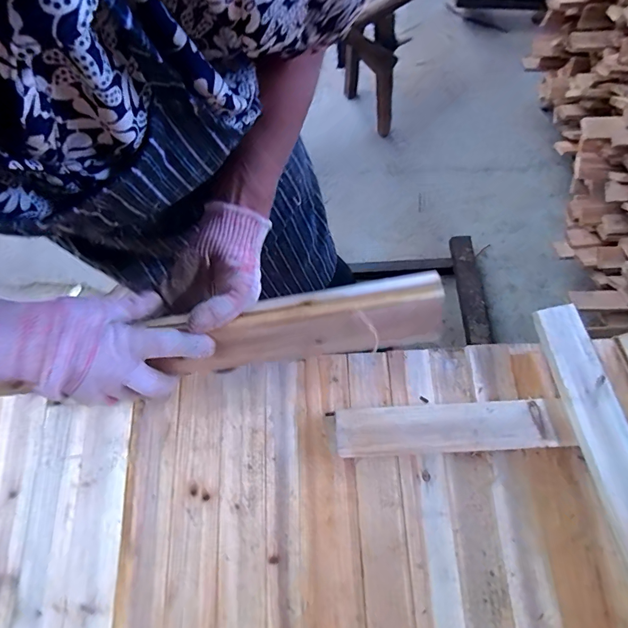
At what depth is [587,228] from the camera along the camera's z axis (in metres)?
1.040

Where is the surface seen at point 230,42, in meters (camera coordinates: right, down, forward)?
(-0.049, -0.158, 0.227)

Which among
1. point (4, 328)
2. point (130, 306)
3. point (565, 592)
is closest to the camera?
point (4, 328)

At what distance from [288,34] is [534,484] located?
510mm

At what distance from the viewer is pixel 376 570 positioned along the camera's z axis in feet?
1.399

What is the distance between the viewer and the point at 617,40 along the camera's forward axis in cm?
96.7

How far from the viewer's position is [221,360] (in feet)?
1.264

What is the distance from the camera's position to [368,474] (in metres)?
0.455

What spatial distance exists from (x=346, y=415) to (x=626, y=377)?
1.089ft

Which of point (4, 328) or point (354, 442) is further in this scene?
point (354, 442)

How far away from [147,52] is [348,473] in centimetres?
42.9

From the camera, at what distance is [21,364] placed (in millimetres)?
322

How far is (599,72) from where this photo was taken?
0.963m

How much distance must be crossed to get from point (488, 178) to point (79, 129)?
148.0 cm

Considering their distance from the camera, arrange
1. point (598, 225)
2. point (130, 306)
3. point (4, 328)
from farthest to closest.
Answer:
1. point (598, 225)
2. point (130, 306)
3. point (4, 328)

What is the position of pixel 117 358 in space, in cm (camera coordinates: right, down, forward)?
(-17.2, 3.9, 34.2)

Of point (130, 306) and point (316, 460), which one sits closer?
point (130, 306)

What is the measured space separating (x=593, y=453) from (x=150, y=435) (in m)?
0.499

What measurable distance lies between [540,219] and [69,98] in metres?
1.488

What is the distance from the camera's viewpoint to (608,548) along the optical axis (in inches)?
16.97

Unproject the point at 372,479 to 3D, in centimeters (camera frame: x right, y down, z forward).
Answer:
(6.7, 19.2, 45.4)

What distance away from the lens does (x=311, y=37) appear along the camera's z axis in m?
0.297
